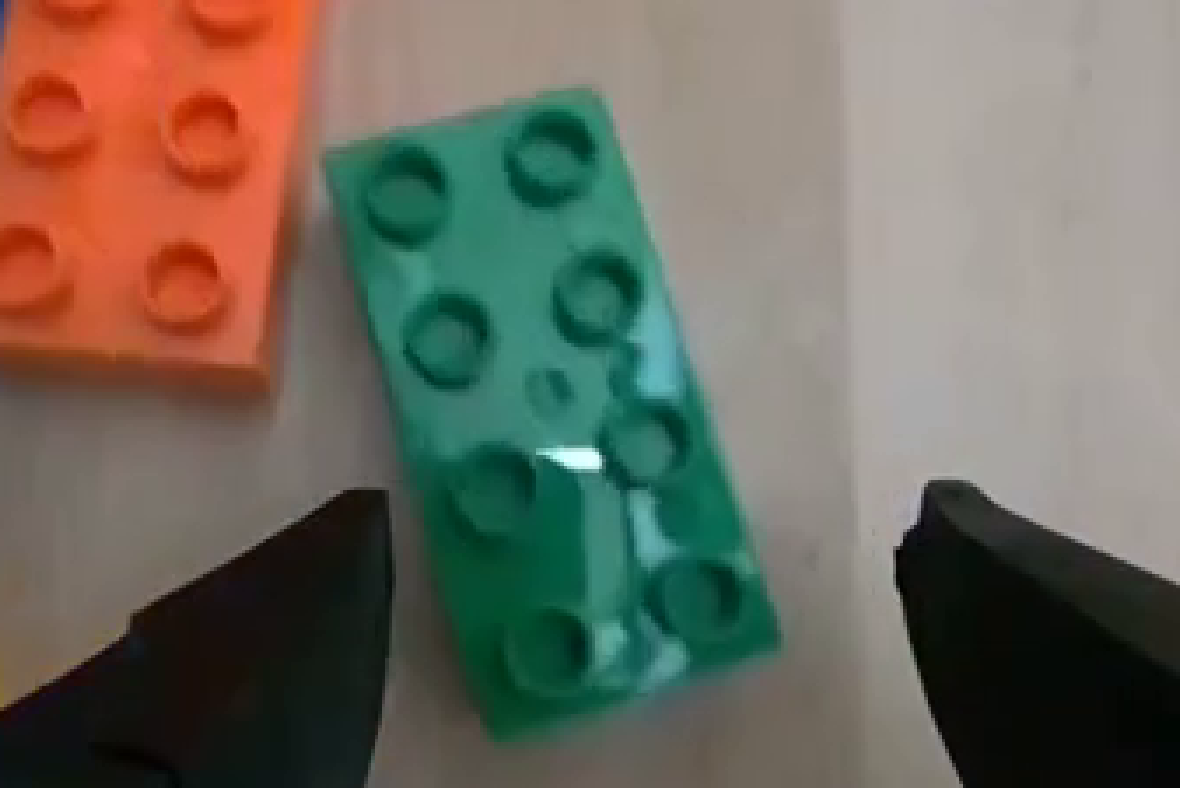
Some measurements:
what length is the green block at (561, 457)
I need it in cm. about 6.3 cm
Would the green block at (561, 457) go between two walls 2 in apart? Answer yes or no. yes
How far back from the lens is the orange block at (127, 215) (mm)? about 116 mm
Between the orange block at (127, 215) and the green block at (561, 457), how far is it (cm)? about 5.1 cm
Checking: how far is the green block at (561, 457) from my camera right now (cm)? about 11.6 cm
